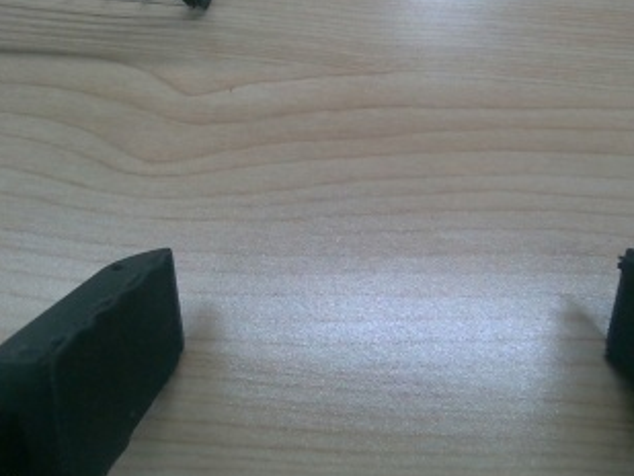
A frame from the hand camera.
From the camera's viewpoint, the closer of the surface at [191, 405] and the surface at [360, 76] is the surface at [191, 405].
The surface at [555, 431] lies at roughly 88 mm from the camera.
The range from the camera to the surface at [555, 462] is 86 mm.
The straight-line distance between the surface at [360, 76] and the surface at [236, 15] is 50 mm.
